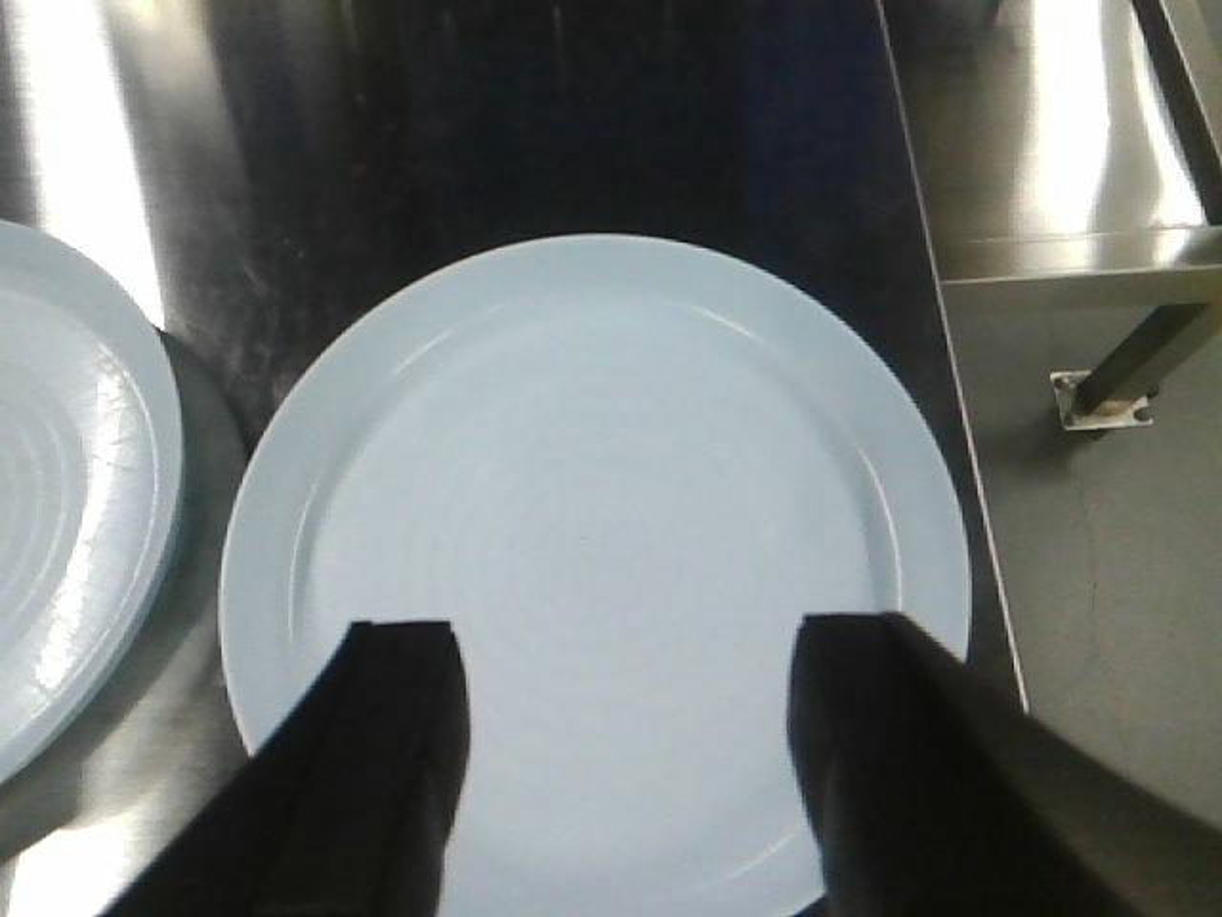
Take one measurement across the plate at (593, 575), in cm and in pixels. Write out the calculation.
Real span: about 18.6 cm
Endpoints: (222, 575), (967, 575)
Span in the image = 967 - 222 = 745 px
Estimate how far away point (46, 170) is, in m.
0.316
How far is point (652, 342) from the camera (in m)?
0.277
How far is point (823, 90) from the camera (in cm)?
31.7
